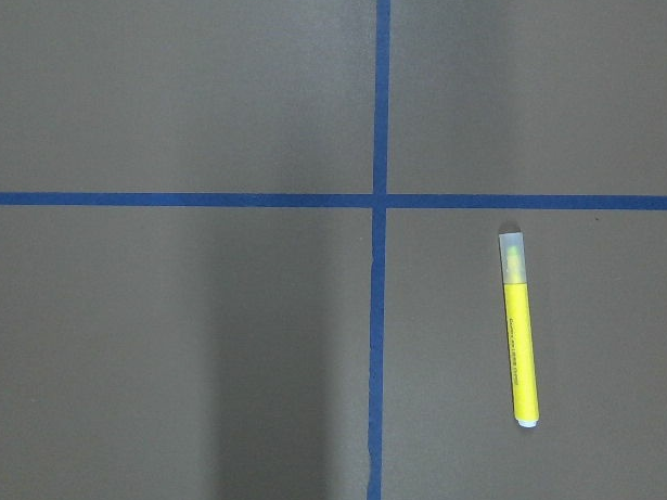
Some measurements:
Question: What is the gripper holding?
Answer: Nothing visible

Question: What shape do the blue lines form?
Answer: The blue lines form a cross.

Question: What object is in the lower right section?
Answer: A yellow highlighter

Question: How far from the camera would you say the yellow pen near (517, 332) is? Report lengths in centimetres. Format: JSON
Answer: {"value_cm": 34.6}

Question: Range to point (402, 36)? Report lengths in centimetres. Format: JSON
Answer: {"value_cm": 36.8}

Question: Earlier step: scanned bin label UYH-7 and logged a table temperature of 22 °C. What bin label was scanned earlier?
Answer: The scanned bin label was UYH-7.

